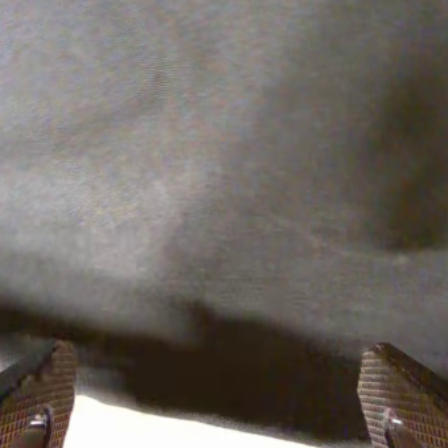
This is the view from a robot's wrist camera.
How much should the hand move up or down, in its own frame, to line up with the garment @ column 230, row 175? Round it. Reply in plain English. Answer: Looking through the wrist camera, the vertical separation between the gripper's forward line and the garment is 3 centimetres up.
